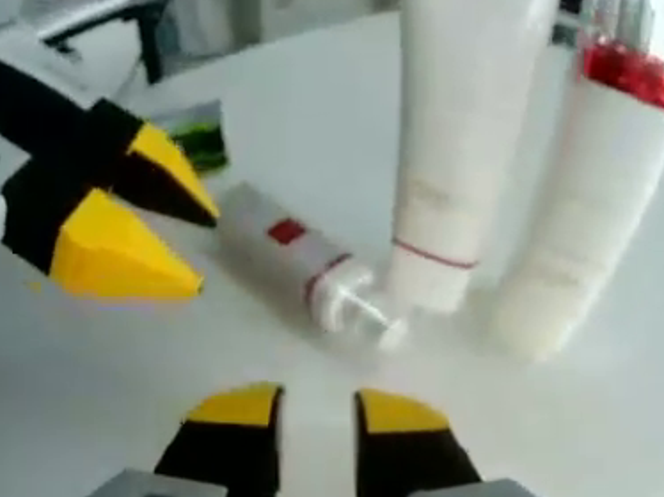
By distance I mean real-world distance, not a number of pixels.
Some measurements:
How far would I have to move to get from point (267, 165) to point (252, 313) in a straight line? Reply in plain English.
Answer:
Best guess: 13.3 centimetres.
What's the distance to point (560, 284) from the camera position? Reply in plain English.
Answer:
Close to 11.9 centimetres.
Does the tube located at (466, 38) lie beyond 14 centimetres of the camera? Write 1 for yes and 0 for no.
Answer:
0
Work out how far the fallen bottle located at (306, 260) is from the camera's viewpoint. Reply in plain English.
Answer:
Roughly 15.8 centimetres.
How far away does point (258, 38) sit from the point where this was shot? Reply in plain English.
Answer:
264.1 centimetres, roughly.
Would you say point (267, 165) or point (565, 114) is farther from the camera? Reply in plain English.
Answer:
The more distant is point (267, 165).
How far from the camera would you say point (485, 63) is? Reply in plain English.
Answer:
9.7 centimetres or so.
